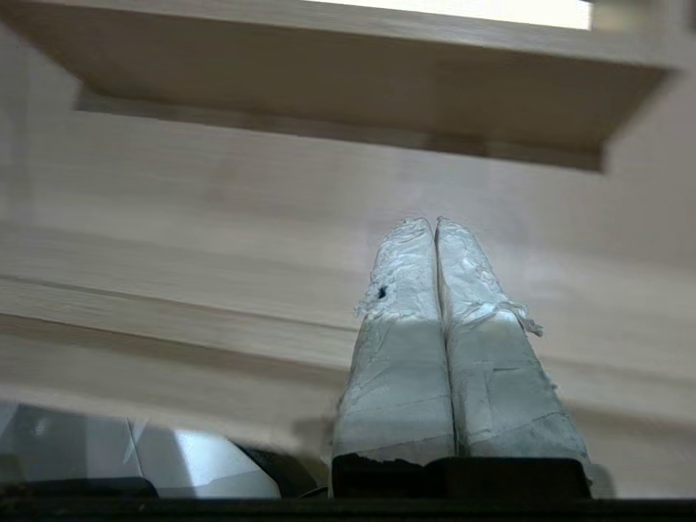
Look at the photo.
1. How far apart are pixel (581, 177) and pixel (473, 172) in real space, point to point? Tell me briefly.
Around 69 mm.
2. Can you tell how far pixel (581, 177) is from the camera? Answer in a sentence.
Pixel (581, 177) sits about 291 mm away.
3. Estimate how far from the lens pixel (95, 199) is. Tell me briefly.
Somewhere near 336 mm.
4. From where this photo was taken, how far away is pixel (200, 229)? Tell me briefly.
Roughly 320 mm.
